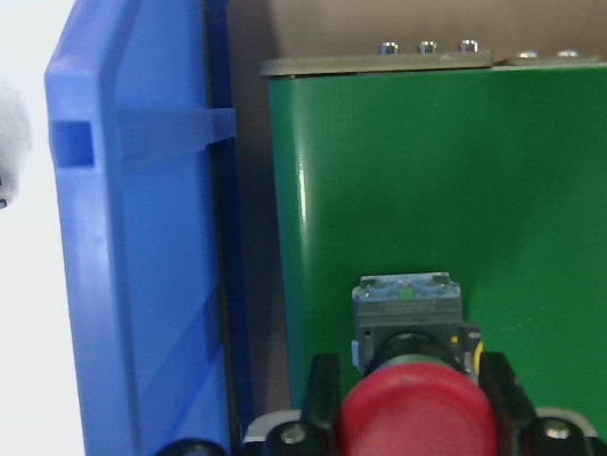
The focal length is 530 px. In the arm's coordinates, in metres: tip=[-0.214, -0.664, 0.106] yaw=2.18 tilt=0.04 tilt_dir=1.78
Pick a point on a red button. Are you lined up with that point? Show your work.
Red button: pixel (417, 415)
Spot straight below the gripper: (407, 385)
Gap right in the image ~ -0.001 m
Gap up in the image ~ 0.011 m (measured parallel to the ground, though from here the point appears below the landing spot)
Image right, in the arm's axes = (cos(yaw), sin(yaw)) = (cos(2.18), sin(2.18)) = (-0.572, 0.820)
Image up, in the arm's axes = (-sin(yaw), cos(yaw)) = (-0.820, -0.572)
Move = gap right * image right + gap up * image up = -0.001 * (-0.572, 0.820) + 0.011 * (-0.820, -0.572) = (-0.008, -0.007) m
Target = tip + move = (-0.214, -0.664) + (-0.008, -0.007) = (-0.222, -0.671) m
Length of the move = sqrt((-0.008)**2 + (-0.007)**2) = 0.011 m
Lined up (within 0.02 m)? 0.011 < 0.02, so yes
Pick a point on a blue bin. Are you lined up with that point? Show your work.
Blue bin: pixel (133, 128)
Spot straight below the gripper: (407, 385)
Gap right in the image ~ -0.072 m
Gap up in the image ~ 0.079 m
Image right, in the arm's axes = (cos(yaw), sin(yaw)) = (cos(2.18), sin(2.18)) = (-0.572, 0.820)
Image up, in the arm's axes = (-sin(yaw), cos(yaw)) = (-0.820, -0.572)
Move = gap right * image right + gap up * image up = -0.072 * (-0.572, 0.820) + 0.079 * (-0.820, -0.572) = (-0.024, -0.104) m
Target = tip + move = (-0.214, -0.664) + (-0.024, -0.104) = (-0.238, -0.768) m
Length of the move = sqrt((-0.024)**2 + (-0.104)**2) = 0.107 m
Lined up (within 0.02 m)? 0.107 >= 0.02, so no
